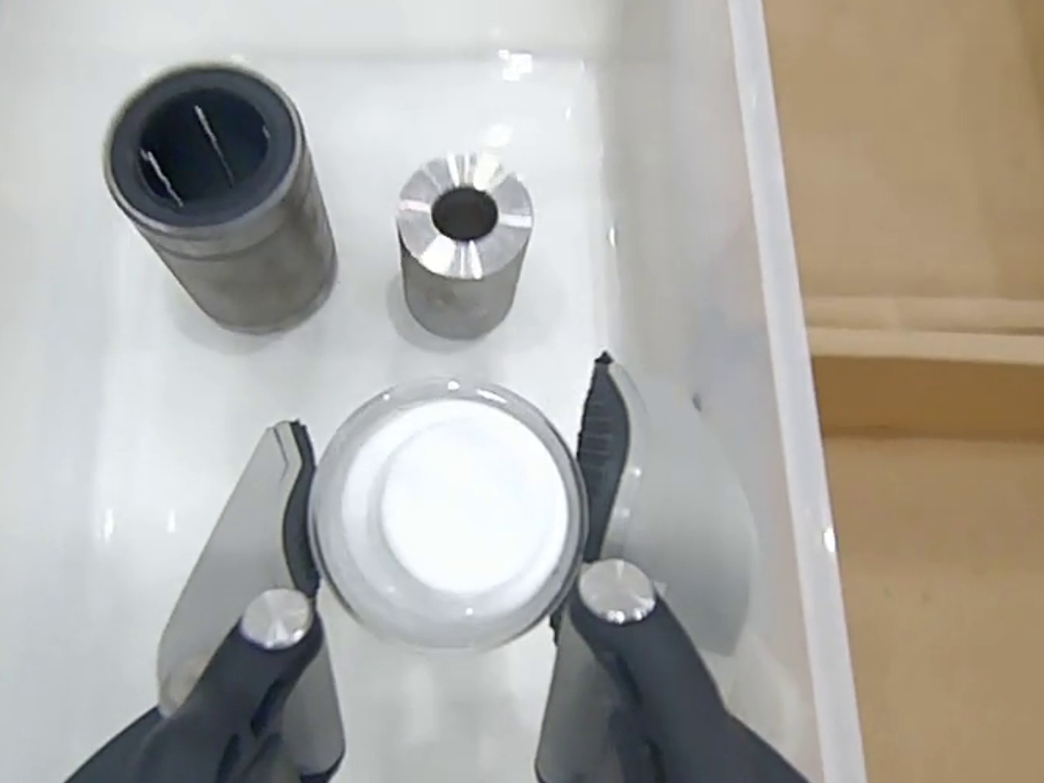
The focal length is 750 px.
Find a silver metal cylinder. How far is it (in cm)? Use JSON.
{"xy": [210, 163], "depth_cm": 21.9}
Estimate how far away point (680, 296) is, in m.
0.210
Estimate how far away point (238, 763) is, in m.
0.074
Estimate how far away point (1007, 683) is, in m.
0.232
